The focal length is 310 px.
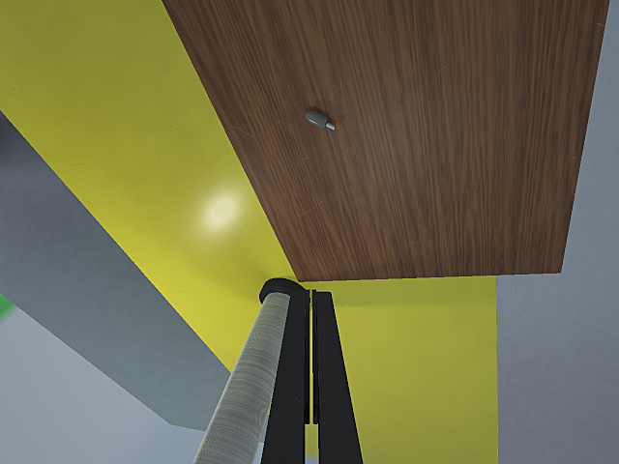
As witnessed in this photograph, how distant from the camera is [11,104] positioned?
0.443m

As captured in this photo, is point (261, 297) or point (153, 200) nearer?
point (153, 200)

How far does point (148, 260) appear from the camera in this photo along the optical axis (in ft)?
1.981

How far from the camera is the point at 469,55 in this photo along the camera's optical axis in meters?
0.270

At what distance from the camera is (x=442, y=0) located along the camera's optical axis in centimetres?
25.2

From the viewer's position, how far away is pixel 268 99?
340 millimetres

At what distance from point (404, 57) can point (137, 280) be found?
2.731m

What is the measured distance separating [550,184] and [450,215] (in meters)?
0.100

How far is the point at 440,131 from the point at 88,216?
245.5 centimetres

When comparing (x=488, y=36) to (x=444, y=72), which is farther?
(x=444, y=72)

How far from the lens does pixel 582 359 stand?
177.7 cm

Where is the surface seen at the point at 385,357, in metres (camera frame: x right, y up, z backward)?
(0.148, -0.244, -0.604)

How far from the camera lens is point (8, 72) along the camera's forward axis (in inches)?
16.12

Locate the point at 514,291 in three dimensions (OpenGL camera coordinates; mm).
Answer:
(1053, -306, -1598)

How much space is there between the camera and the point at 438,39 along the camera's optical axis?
268 millimetres

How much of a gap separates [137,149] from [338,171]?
0.938 ft

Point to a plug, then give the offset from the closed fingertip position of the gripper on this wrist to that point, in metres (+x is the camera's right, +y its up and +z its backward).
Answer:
(319,120), offset (0.010, 0.140, -0.232)

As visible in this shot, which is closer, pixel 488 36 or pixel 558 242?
pixel 488 36
